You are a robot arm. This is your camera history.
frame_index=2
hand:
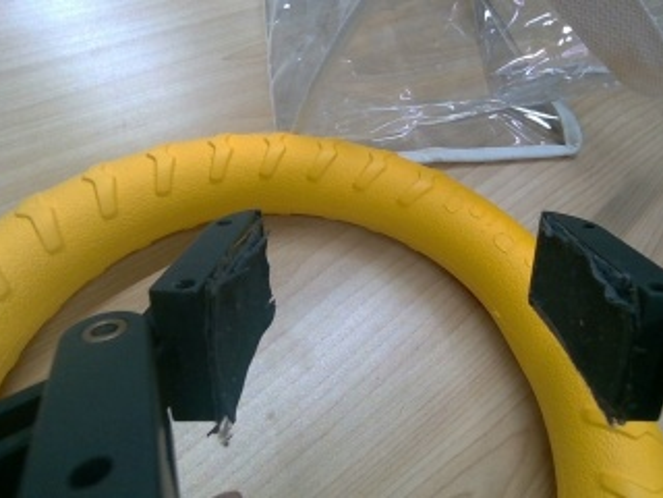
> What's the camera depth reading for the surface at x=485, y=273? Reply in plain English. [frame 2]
It's about 202 millimeters away.
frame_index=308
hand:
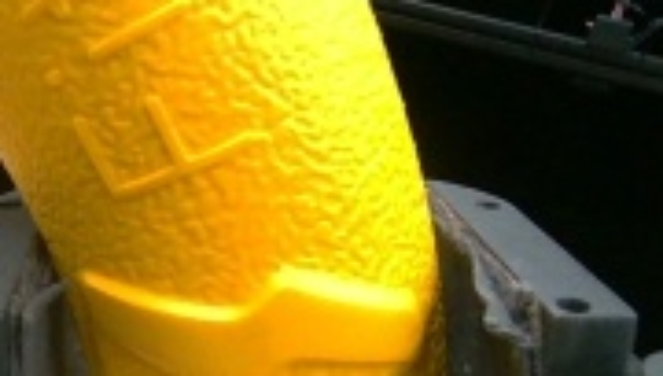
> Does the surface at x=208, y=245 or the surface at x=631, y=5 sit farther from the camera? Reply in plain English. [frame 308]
The surface at x=631, y=5.
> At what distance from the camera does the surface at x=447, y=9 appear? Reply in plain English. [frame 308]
Somewhere near 1165 millimeters.
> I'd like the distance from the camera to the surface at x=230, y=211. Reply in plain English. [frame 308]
78 millimeters, roughly.
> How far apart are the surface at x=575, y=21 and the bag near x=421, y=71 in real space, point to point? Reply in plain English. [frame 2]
Approximately 152 millimeters.
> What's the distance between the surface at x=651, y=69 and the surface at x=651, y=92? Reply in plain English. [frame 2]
Straight line: 16 millimeters.
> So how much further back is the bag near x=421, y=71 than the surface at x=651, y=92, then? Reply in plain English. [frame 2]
135 millimeters behind.
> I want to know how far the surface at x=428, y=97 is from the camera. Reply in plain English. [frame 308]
1214 millimeters or so.
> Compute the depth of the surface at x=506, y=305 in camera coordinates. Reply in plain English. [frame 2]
Somewhere near 194 millimeters.
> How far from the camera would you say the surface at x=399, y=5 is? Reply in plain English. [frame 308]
1174 millimeters or so.
